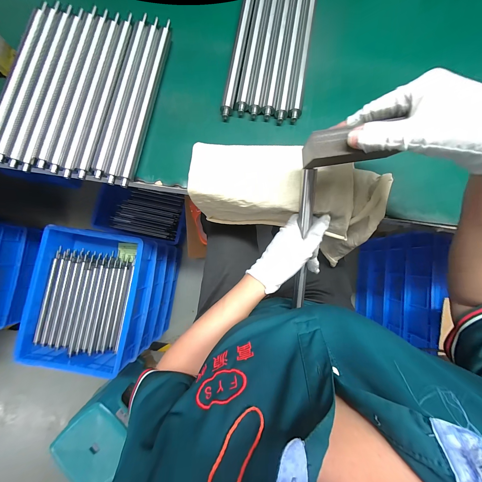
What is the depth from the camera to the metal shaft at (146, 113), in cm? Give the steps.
Edges: (169, 20), (124, 185)
Actual size across the line of sight ≈ 25.6 cm
Size in the image = √((169 − 124)² + (185 − 20)²) = 171 px
Focal length ≈ 210 px
Depth = focal length × actual size ÷ size in the image = 210 × 25.6 ÷ 171 = 31.4 cm
